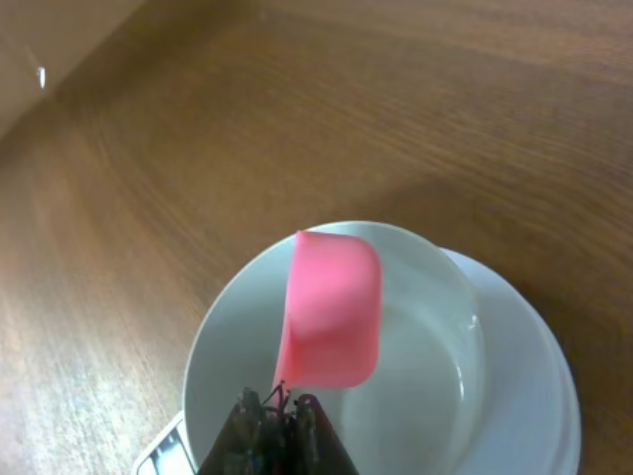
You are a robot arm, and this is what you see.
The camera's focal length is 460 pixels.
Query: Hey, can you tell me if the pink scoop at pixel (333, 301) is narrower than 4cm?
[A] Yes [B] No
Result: [A]
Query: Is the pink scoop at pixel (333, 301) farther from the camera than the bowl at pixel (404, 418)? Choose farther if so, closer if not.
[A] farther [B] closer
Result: [B]
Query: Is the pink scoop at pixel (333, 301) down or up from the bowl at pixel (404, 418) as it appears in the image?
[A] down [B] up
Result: [B]
